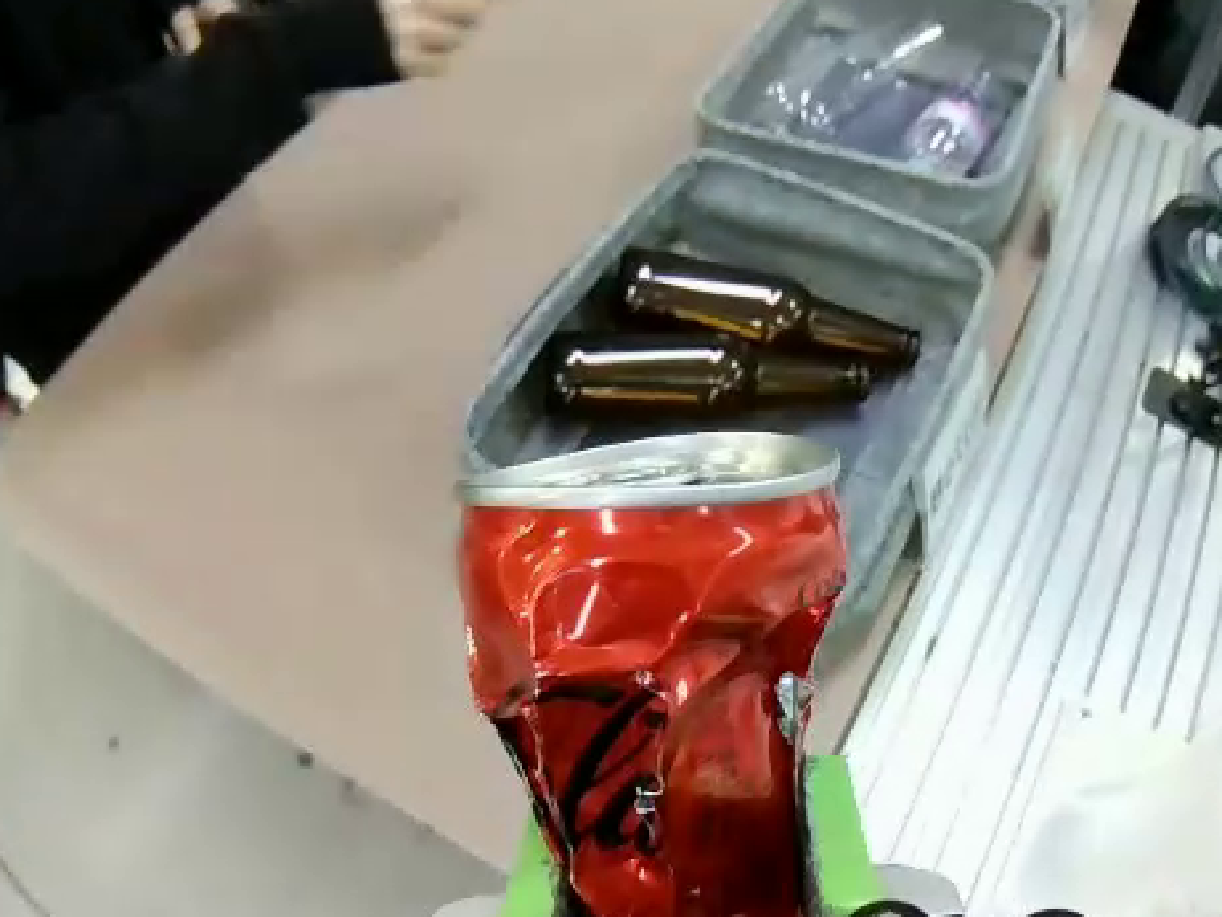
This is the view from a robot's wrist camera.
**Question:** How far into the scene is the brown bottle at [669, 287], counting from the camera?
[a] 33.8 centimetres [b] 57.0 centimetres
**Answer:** [b]

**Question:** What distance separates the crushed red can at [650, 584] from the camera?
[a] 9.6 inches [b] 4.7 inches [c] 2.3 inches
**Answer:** [b]

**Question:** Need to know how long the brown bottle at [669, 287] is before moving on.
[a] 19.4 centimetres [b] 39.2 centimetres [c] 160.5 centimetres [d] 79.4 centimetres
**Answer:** [a]

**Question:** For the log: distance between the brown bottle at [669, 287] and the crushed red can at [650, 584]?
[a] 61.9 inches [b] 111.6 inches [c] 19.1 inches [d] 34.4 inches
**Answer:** [c]

